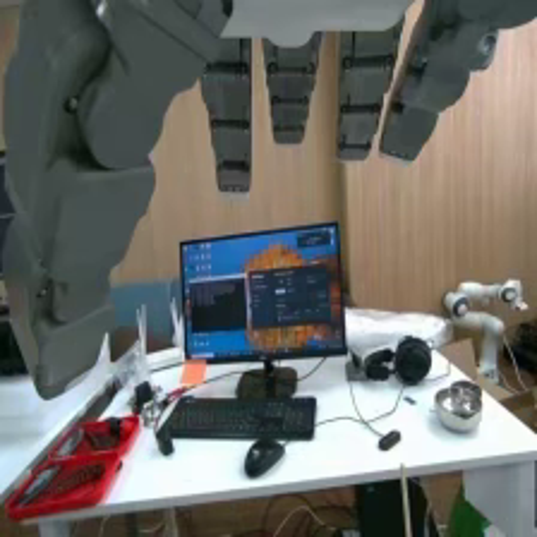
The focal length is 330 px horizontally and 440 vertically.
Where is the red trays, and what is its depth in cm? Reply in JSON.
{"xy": [97, 487], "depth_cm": 74.8}
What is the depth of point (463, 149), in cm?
258.8
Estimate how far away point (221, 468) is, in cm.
79.2
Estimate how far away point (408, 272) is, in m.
2.601
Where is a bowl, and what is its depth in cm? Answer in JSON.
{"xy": [459, 411], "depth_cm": 80.4}
